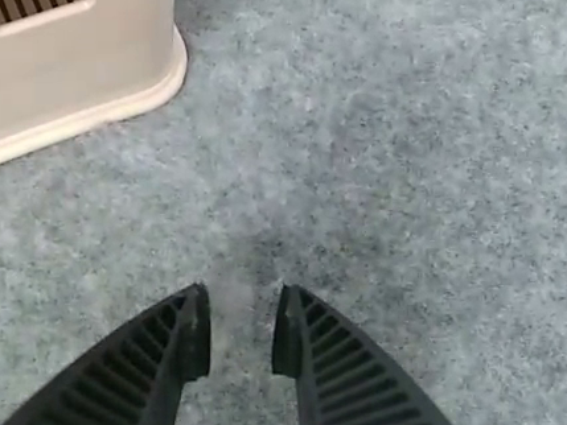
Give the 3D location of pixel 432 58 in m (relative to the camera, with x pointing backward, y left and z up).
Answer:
(-0.199, -0.049, 0.051)

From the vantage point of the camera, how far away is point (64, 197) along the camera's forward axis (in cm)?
16.6

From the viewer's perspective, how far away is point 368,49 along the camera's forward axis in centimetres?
19.6

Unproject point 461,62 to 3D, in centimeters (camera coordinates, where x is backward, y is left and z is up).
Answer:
(-20.0, -5.9, 5.0)

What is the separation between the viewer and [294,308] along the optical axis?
0.127 m

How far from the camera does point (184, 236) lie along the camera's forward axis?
168mm

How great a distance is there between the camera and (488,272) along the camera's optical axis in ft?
0.593

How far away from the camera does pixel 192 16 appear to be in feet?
0.621

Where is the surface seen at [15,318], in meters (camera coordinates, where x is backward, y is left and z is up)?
(-0.156, 0.071, -0.028)

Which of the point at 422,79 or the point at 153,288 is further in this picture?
the point at 422,79

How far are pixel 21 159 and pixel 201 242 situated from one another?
57mm

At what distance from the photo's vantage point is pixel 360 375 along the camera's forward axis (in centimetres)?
10.6

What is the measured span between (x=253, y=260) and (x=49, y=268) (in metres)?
0.056

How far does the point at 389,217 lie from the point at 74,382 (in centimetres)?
11.1

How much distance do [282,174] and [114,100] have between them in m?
0.053

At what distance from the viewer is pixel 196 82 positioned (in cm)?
18.2

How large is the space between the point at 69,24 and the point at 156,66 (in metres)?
0.039

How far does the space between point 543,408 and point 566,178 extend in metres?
0.072

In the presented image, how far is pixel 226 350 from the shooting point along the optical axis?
162 mm
